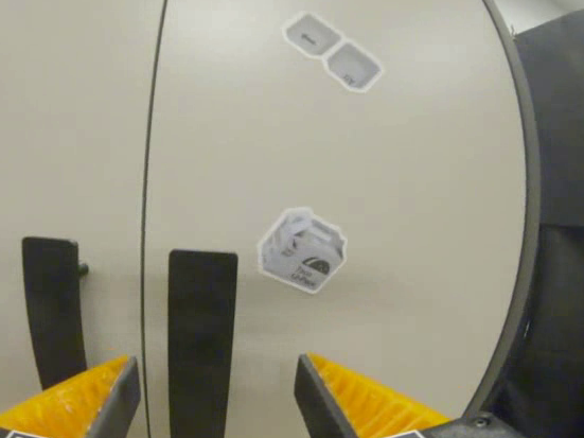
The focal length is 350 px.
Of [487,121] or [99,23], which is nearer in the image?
[99,23]

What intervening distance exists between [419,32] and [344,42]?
63 millimetres

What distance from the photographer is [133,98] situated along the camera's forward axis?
0.519 ft

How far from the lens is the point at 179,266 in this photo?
14.8 centimetres

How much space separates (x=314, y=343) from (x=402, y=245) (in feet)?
0.27

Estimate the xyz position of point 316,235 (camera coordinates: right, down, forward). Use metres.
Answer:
(0.013, 0.010, 0.181)

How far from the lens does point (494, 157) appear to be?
0.20m

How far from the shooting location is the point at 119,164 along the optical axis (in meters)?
0.16

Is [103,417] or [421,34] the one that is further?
[421,34]

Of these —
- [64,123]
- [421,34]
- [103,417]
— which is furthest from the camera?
[421,34]

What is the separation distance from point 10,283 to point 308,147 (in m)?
0.19

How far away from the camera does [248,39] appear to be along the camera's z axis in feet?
0.56

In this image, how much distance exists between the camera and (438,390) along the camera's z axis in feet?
0.68

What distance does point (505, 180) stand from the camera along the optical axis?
8.06 inches

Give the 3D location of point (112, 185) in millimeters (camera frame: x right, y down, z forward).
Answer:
(-92, -21, 158)

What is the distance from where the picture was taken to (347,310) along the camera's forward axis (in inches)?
7.37

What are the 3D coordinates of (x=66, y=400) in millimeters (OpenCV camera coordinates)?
(-75, 73, 83)

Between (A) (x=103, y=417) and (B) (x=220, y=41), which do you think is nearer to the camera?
(A) (x=103, y=417)

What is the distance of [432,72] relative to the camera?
0.19 meters

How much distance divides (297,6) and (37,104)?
171 millimetres

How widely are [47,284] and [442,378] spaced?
0.26 meters

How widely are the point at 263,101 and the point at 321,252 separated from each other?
9.7 cm

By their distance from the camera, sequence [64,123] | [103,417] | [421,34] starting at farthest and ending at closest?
[421,34] > [64,123] > [103,417]
